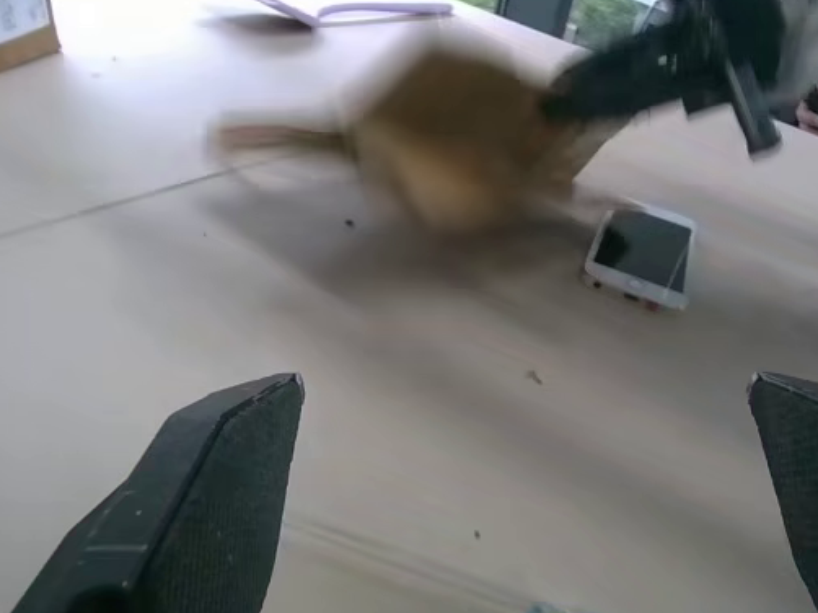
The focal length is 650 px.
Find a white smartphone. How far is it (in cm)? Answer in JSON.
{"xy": [639, 251], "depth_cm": 35.3}
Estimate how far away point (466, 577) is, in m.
0.183
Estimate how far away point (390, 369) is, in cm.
24.8
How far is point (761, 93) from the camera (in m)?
0.271
